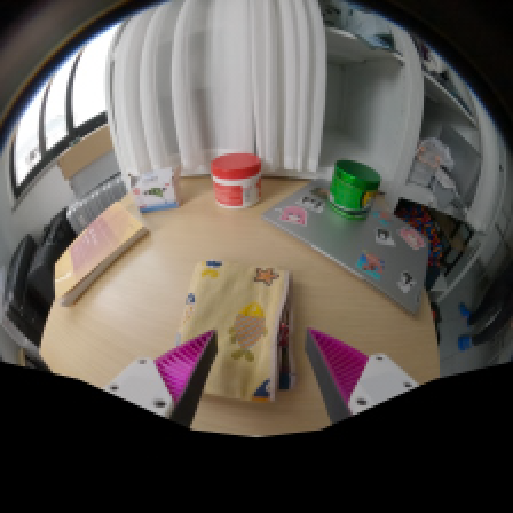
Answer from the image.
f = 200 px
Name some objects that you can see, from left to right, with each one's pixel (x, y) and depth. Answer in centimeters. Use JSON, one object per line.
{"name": "small white box", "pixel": [156, 188], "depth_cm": 36.1}
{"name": "white jar with red lid", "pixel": [237, 177], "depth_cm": 33.4}
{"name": "yellow cloth book", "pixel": [248, 308], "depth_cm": 24.2}
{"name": "green jar", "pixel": [353, 188], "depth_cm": 30.1}
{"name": "silver laptop", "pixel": [381, 248], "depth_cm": 29.5}

